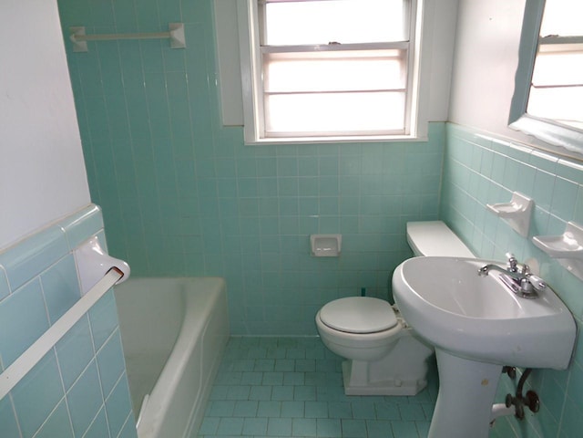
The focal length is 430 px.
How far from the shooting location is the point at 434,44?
2.16 m

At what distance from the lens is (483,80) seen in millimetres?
1755

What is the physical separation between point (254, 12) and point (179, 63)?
464 mm

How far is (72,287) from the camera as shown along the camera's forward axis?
2.86ft

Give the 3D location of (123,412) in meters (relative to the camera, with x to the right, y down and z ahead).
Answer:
(-0.43, 0.49, 1.10)

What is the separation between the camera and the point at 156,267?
2537 millimetres

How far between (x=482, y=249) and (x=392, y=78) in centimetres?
109

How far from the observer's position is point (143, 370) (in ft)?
7.25

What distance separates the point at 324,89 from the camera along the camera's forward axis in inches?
93.6

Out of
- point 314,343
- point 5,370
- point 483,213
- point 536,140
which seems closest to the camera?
point 5,370

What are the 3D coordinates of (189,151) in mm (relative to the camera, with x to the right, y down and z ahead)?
(-548, -358, 2318)

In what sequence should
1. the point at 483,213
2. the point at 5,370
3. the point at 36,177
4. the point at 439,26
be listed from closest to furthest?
the point at 5,370, the point at 36,177, the point at 483,213, the point at 439,26

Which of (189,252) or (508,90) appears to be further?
(189,252)

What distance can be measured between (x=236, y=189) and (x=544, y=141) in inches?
59.8

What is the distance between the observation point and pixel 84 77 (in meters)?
2.23

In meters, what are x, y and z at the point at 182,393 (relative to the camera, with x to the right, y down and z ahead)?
(-0.44, 0.70, 1.75)

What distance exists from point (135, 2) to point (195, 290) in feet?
4.91

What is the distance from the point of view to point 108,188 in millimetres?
2406

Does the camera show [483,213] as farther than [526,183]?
Yes

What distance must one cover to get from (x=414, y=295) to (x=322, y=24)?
63.9 inches

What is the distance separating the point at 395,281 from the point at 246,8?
1.54 meters

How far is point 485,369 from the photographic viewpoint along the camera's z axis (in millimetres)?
1314

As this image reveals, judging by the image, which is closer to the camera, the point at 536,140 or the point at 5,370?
the point at 5,370
